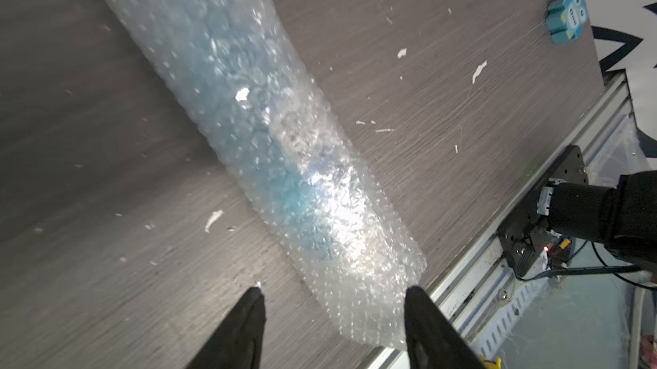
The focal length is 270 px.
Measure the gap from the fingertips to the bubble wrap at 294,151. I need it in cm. 7.7
